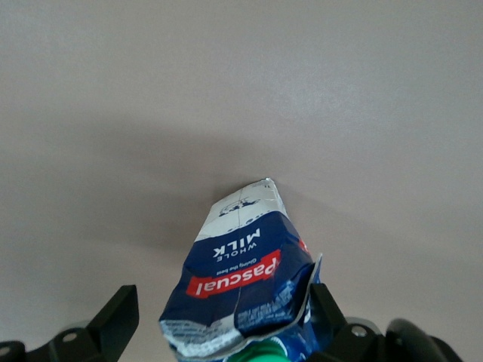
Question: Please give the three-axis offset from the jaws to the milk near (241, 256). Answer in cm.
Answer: Right: 1.0 centimeters, then up: 1.3 centimeters, then forward: 1.6 centimeters

